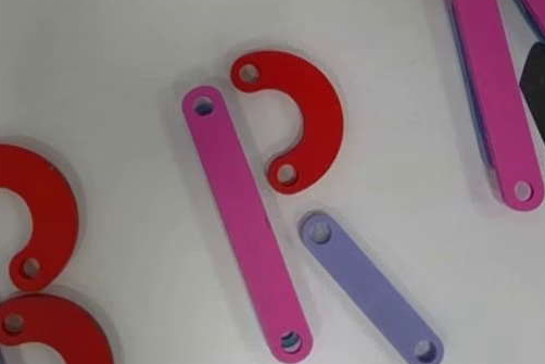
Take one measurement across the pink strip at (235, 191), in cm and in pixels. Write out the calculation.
Real size ≈ 13.1 cm
Edges: (197, 87), (297, 360)
Size in the image = sqrt((297 - 197)^2 + (360 - 87)^2) = 291 px
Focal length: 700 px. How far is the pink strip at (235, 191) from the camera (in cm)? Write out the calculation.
Depth = focal length * real size / size in the image = 700 * 13.1 / 291 = 31.5 cm
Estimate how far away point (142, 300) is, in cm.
32.0
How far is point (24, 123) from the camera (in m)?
0.329
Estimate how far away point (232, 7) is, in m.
0.340
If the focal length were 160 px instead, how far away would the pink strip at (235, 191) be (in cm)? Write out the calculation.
Depth = focal length * real size / size in the image = 160 * 13.1 / 291 = 7.2 cm
